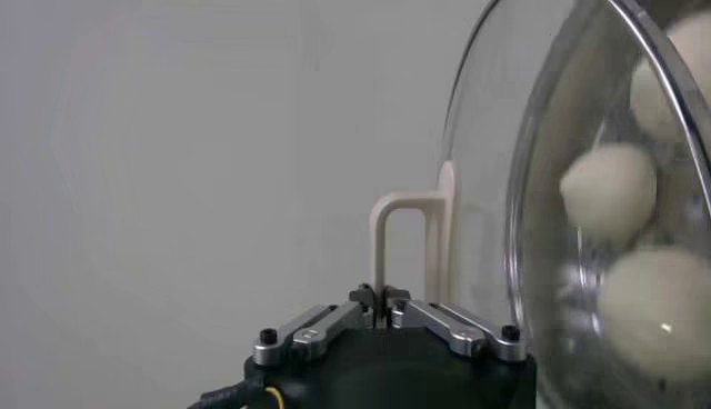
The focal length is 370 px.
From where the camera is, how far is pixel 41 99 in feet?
1.76

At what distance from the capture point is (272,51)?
20.47 inches

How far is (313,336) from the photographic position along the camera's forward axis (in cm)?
15.6

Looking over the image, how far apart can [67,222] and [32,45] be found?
0.867 feet

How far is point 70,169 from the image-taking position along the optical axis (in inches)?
21.33

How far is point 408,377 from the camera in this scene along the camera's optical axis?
135 millimetres

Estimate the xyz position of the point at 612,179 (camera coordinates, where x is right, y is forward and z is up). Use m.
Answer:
(0.197, 0.278, 0.024)

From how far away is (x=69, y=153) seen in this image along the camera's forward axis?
0.54 meters

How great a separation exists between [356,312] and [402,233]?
0.34m

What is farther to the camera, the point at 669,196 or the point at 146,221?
the point at 146,221

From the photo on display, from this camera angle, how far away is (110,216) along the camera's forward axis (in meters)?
0.54

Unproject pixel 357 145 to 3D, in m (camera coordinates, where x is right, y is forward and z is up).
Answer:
(0.002, 0.521, 0.093)

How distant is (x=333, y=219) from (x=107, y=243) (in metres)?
0.34

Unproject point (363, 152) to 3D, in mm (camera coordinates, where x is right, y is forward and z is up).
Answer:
(12, 522, 82)

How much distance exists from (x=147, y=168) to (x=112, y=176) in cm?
5.4

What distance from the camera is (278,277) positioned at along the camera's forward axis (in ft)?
1.76

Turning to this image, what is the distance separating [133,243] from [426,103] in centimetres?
47.5

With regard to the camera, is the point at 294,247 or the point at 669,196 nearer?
the point at 669,196

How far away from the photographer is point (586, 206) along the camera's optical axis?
295 millimetres

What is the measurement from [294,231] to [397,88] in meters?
0.25
